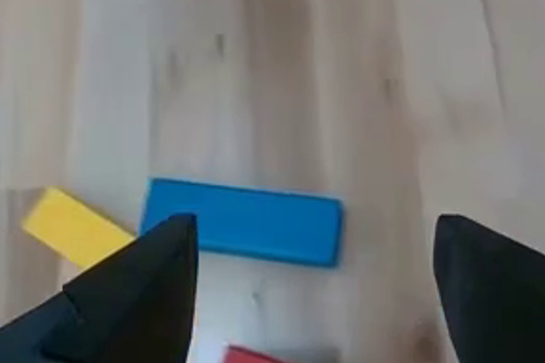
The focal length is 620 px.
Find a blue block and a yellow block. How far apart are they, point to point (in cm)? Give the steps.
Blue block: pixel (241, 224), depth ≈ 27.7 cm
Yellow block: pixel (76, 225), depth ≈ 28.7 cm
Offset across the image ≈ 7.8 cm
Depth offset = 28.7 - 27.7 = 1.0 cm
Total distance = √(offset across the image² + depth offset²) = √(7.8² + 1.0²) = 7.9 cm
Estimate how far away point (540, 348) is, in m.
0.073
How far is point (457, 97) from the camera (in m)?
0.299
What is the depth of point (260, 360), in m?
0.255
